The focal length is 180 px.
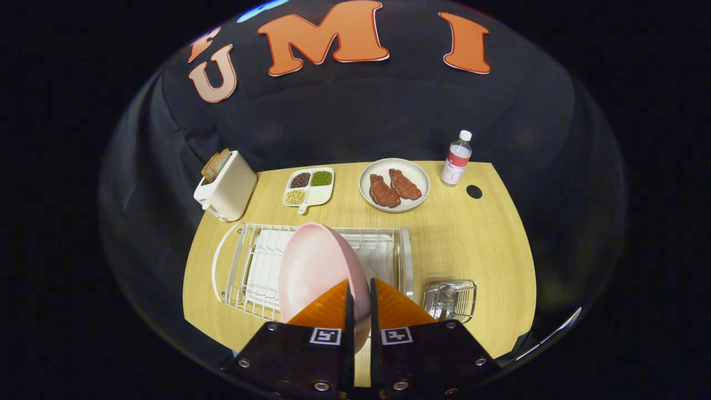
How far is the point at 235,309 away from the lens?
0.30 metres

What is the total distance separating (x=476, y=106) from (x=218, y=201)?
2.620 ft

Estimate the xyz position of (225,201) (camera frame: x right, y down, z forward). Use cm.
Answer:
(-36.9, -1.7, 39.8)

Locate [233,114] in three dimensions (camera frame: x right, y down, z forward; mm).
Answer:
(-484, -405, 469)

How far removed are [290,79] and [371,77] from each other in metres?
0.24

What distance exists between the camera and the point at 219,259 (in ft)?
1.27

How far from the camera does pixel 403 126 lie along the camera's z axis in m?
0.51

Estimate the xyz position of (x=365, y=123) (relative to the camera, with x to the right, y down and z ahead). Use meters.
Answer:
(0.013, -0.301, 0.515)

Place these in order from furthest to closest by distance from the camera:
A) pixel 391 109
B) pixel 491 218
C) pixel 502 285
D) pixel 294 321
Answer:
pixel 391 109 → pixel 491 218 → pixel 502 285 → pixel 294 321

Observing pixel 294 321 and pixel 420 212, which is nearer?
pixel 294 321

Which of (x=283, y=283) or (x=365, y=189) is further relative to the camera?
(x=365, y=189)

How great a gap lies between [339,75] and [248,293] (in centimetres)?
67.8

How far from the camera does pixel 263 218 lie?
1.530 feet

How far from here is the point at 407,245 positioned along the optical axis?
0.27m

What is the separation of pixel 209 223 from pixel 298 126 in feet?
1.63

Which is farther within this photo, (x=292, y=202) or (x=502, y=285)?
(x=292, y=202)

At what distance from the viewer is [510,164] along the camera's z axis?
526 mm

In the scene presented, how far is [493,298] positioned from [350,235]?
14.97 inches

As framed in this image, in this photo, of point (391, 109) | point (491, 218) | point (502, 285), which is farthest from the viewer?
point (391, 109)

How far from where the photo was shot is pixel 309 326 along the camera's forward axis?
2.93 inches

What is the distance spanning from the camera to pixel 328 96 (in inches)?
17.01

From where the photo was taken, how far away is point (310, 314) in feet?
0.28

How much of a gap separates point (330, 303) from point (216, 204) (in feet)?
1.53
